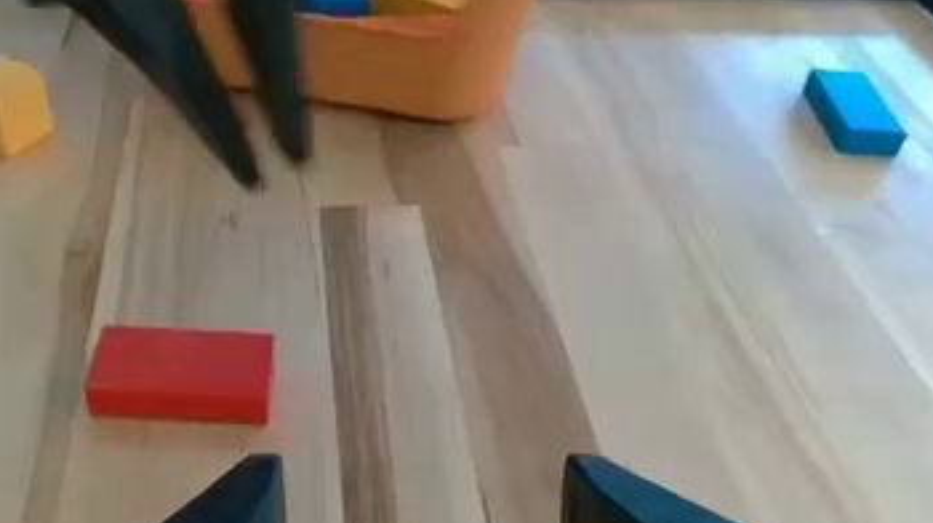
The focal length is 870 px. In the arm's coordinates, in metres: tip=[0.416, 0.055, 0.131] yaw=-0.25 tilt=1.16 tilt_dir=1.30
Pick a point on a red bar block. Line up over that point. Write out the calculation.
Red bar block: at (182, 374)
Going straight down, the gripper lands: below the image
Offset right in the image ≈ -0.061 m
Offset up in the image ≈ 0.135 m
Image right, in the arm's axes = (cos(yaw), sin(yaw)) = (cos(-0.25), sin(-0.25)) = (0.969, -0.247)
Image up, in the arm's axes = (-sin(yaw), cos(yaw)) = (0.247, 0.969)
Move = offset right × image right + offset up × image up = -0.061 × (0.969, -0.247) + 0.135 × (0.247, 0.969) = (-0.026, 0.146) m
New position = tip + move = (0.416, 0.055) + (-0.026, 0.146) = (0.390, 0.201) m
Length of the move = √((-0.026)² + 0.146²) = 0.148 m
Lined up before moving (within 0.02 m)? 0.148 ≥ 0.02, so no
